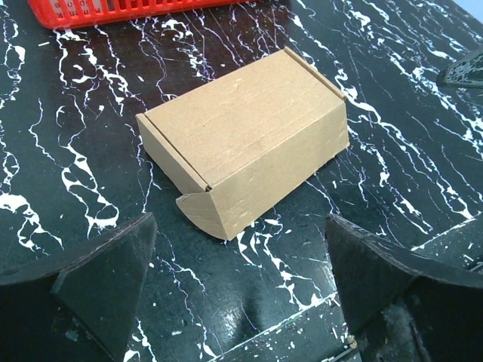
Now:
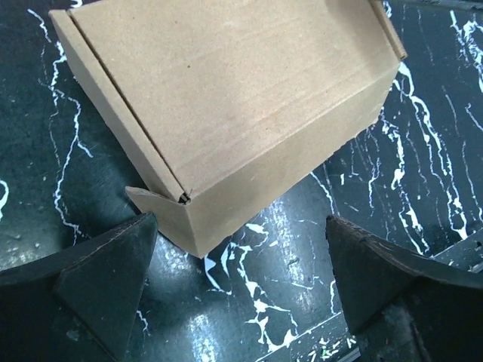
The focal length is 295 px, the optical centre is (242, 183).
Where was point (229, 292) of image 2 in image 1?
[260, 266]
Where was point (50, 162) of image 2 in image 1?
[139, 194]
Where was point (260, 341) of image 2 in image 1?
[291, 301]
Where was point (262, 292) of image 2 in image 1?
[285, 265]
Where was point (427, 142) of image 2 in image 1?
[404, 150]
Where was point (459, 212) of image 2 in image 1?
[455, 197]
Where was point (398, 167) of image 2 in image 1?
[382, 170]
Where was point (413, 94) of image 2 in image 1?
[381, 121]
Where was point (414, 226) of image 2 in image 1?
[412, 212]
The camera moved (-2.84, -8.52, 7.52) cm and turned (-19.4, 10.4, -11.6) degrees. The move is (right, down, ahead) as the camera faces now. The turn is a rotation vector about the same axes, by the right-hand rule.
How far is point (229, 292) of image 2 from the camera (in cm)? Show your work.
Match in image 1: (260, 266)
Lens distortion: small
Corrected for the turn = (260, 266) rotated by (19.4, -10.4, 11.6) degrees = (200, 161)
Disparity in y = 161 − 292 = -131 px
Pixels from centre = 161 − 183 = -22 px
Depth = (focal length × move down − pixels from centre × move ahead) / disparity = (295 × (-8.52) − (-22) × 7.52) / (-131) = (-2513.4 − (-165.44)) / (-131) = -2347.96 / (-131) = 17.9 cm
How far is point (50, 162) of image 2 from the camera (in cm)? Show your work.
Match in image 1: (139, 194)
Lens distortion: small
Corrected for the turn = (139, 194) rotated by (19.4, -10.4, 11.6) degrees = (76, 57)
Disparity in y = 57 − 162 = -105 px
Pixels from centre = 57 − 183 = -126 px
Depth = (focal length × move down − pixels from centre × move ahead) / disparity = (295 × (-8.52) − (-126) × 7.52) / (-105) = (-2513.4 − (-947.52)) / (-105) = -1565.88 / (-105) = 14.9 cm
